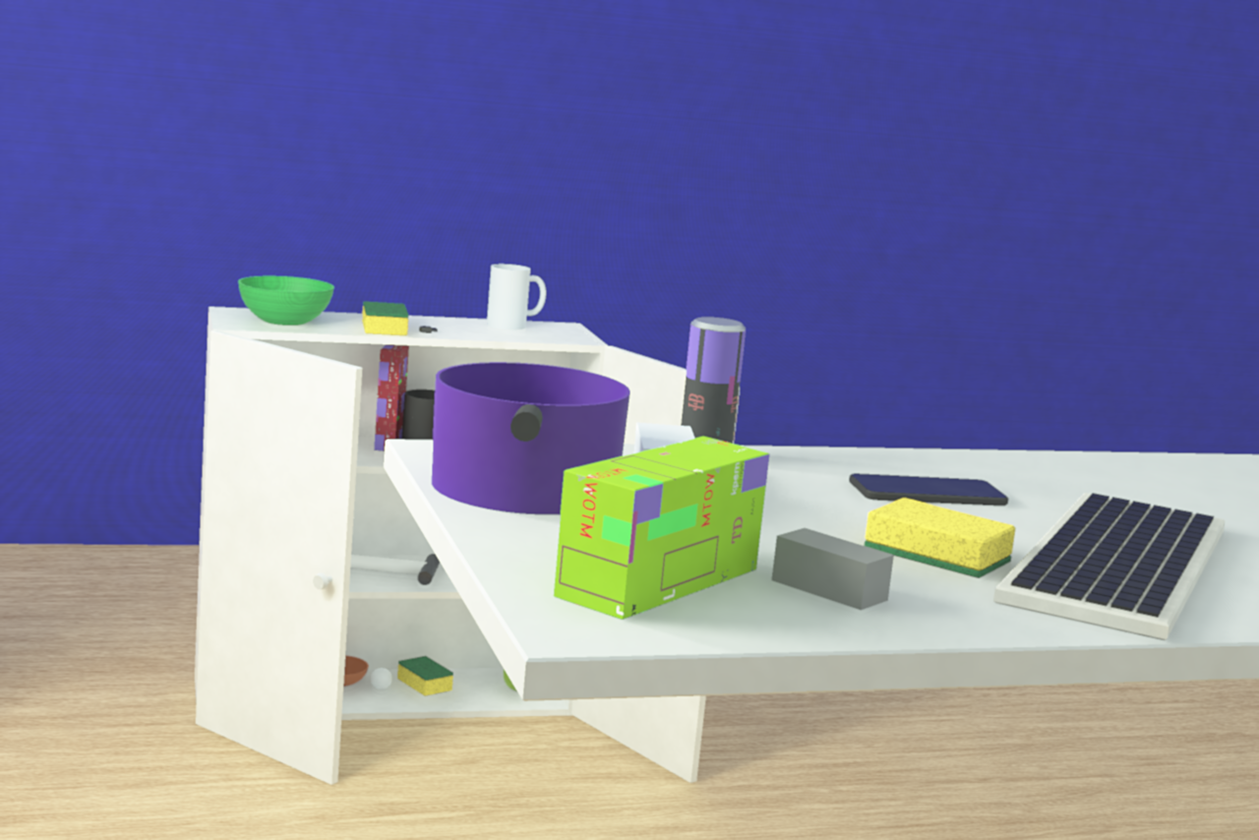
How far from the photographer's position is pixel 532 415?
4.112 feet

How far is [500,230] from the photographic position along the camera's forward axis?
402.9cm

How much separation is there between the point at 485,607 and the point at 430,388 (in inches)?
80.22

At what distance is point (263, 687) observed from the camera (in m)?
2.931

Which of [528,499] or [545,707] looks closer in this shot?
[528,499]

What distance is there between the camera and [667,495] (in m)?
1.223

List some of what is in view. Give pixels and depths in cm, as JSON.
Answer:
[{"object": "block", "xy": [832, 568], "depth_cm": 129.1}, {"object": "sponge", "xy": [940, 537], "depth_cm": 139.7}]

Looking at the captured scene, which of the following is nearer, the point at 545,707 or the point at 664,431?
the point at 664,431

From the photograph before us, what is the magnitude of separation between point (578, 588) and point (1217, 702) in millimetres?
2765

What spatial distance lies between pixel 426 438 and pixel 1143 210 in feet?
7.301

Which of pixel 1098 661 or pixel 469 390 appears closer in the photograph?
pixel 1098 661

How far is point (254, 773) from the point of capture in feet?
9.460

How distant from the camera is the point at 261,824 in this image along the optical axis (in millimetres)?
2710

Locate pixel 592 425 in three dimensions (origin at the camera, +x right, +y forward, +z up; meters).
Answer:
(-0.031, 1.444, -0.005)

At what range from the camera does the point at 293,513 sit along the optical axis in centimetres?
283.1

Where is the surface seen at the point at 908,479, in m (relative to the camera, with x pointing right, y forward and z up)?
(0.266, 1.648, -0.057)

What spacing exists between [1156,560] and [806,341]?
2.895 m

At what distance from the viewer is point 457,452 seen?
145.2 centimetres
